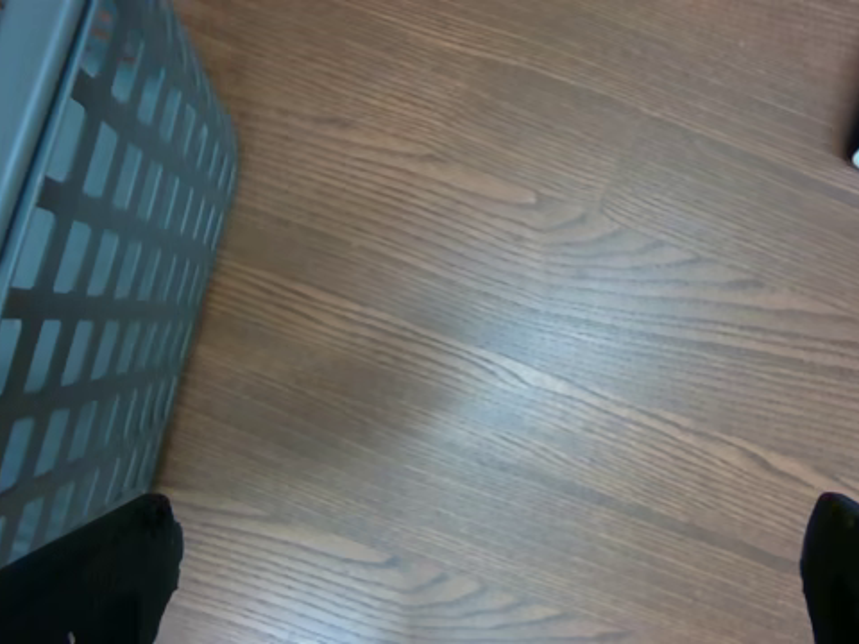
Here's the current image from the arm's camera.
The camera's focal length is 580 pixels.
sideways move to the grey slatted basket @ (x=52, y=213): left: 13 centimetres
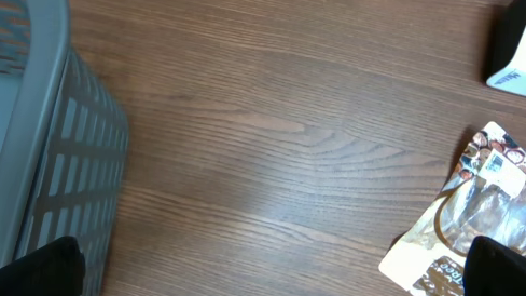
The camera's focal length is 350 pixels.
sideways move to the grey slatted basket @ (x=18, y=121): left: 11 centimetres
